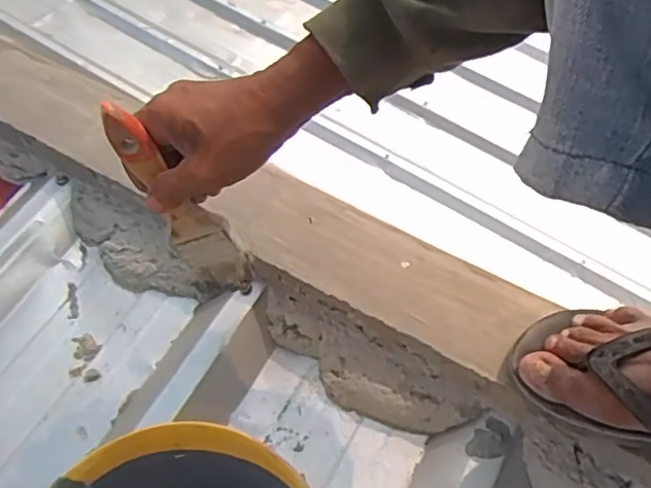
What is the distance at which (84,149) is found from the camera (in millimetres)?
652

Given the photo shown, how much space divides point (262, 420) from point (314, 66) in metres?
0.32

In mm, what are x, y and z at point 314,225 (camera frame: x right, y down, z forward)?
(-10, -17, 586)

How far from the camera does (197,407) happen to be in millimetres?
554

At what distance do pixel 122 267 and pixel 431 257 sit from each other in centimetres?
30.6

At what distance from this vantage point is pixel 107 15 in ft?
6.76

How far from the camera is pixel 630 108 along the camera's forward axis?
0.683 ft

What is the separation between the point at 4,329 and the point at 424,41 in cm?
48.7

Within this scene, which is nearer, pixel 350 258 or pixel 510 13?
pixel 510 13

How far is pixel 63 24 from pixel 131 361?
69.62 inches

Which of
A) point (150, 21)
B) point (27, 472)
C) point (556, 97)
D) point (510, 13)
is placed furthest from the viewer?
point (150, 21)

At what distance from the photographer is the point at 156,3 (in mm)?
2108

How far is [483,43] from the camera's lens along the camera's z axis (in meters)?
0.38

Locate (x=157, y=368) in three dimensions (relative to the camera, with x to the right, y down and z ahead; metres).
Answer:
(-0.157, 0.116, 0.592)

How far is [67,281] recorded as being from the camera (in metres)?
0.65

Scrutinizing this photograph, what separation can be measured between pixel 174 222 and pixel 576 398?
1.045 feet

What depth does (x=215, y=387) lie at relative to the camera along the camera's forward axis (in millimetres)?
564

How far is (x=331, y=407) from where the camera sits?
567 mm

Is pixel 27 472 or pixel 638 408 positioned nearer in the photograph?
pixel 638 408

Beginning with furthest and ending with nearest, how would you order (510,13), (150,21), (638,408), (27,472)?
(150,21)
(27,472)
(638,408)
(510,13)

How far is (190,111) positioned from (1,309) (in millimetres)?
355

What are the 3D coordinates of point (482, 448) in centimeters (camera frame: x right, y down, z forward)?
(12.5, 16.3, 50.6)

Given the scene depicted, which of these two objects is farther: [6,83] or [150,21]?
[150,21]
